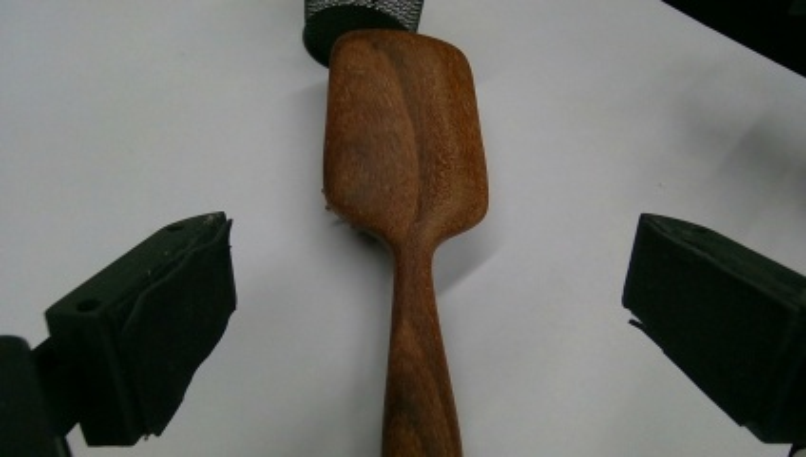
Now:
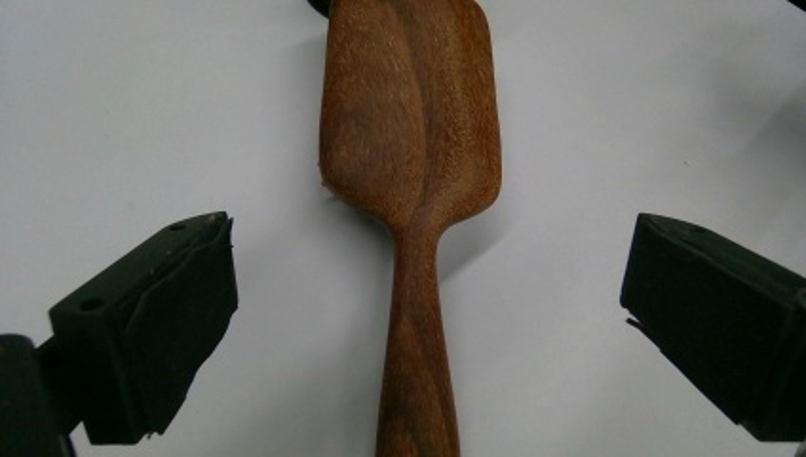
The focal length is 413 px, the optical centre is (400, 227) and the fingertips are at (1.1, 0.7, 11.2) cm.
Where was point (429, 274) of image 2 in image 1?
[426, 282]
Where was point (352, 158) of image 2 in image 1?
[353, 182]
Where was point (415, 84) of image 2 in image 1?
[407, 117]
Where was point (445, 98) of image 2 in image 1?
[435, 128]
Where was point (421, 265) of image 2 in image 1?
[418, 274]
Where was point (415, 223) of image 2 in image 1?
[411, 237]
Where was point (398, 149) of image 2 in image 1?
[394, 172]
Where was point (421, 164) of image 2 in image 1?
[415, 185]
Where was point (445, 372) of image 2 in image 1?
[445, 371]
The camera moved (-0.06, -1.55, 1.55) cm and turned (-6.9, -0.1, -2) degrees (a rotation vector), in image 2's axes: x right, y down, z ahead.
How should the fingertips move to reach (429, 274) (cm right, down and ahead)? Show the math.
Same point in image 1: (426, 282)
Lens distortion: small
Without the rotation = (426, 282) rotated by (6.9, 0.1, 2) degrees = (425, 233)
Parallax in y = 233 - 274 = -41 px
Pixels from centre = 233 - 227 = 6 px
Depth = (focal length · move down - pixels from centre · move ahead) / parallax = (413 · (-1.55) - 6 · 1.55) / (-41) = (-640.15 - 9.3) / (-41) = -649.45 / (-41) = 15.8 cm
Right of the camera = (x - centre x) · depth / focal length = (429 - 400) · 15.8 / 413 = 1.1 cm
Down from the camera = (y - centre y) · depth / focal length = (274 - 227) · 15.8 / 413 = 1.8 cm
Offset = (right, down, depth) - fingertips = (1.1, 1.8, 15.8) - (1.1, 0.7, 11.2) = (0.0, 1.1, 4.6) cm
Would closing now pinch that exact spot? no
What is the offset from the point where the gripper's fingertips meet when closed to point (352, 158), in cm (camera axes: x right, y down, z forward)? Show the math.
Same point in image 1: (353, 182)
Lens distortion: small
Without the rotation = (353, 182) rotated by (6.9, 0.1, 2) degrees = (355, 129)
Parallax in y = 129 - 158 = -29 px
Pixels from centre = 129 - 227 = -98 px
Depth = (focal length · move down - pixels from centre · move ahead) / parallax = (413 · (-1.55) - (-98) · 1.55) / (-29) = (-640.15 - (-151.9)) / (-29) = -488.25 / (-29) = 16.8 cm
Right of the camera = (x - centre x) · depth / focal length = (352 - 400) · 16.8 / 413 = -2.0 cm
Down from the camera = (y - centre y) · depth / focal length = (158 - 227) · 16.8 / 413 = -2.8 cm
Offset = (right, down, depth) - fingertips = (-2.0, -2.8, 16.8) - (1.1, 0.7, 11.2) = (-3.1, -3.5, 5.6) cm
Would closing now pinch that exact spot? no
